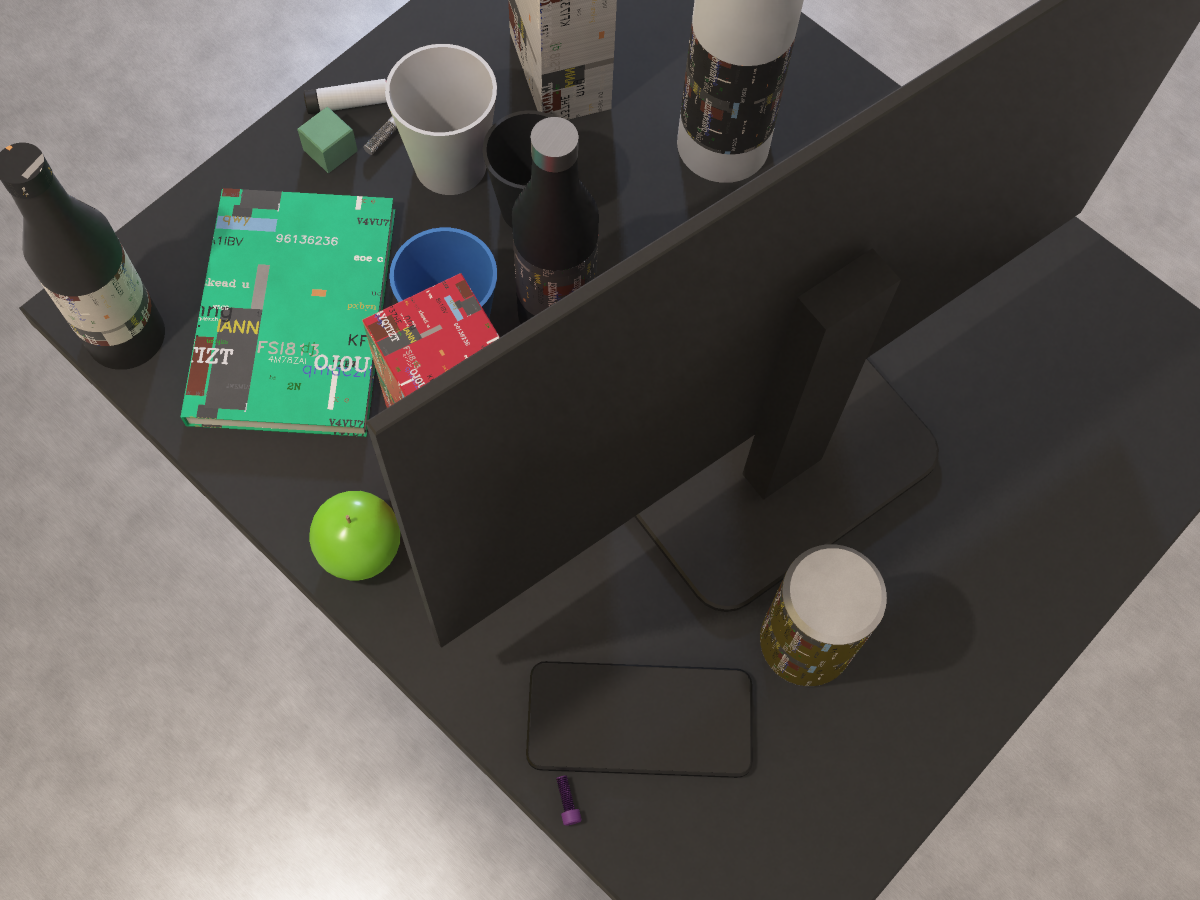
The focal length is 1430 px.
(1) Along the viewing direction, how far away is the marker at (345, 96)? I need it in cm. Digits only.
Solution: 116.2
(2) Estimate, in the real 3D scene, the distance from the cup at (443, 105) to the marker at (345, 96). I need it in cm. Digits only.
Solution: 8.7
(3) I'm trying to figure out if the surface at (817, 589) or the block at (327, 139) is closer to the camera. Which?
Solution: surface at (817, 589)
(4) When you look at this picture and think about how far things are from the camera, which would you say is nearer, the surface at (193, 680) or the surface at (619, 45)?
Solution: surface at (619, 45)
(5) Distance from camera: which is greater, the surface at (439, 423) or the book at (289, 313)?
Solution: book at (289, 313)
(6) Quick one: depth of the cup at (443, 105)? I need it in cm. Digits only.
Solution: 113.7
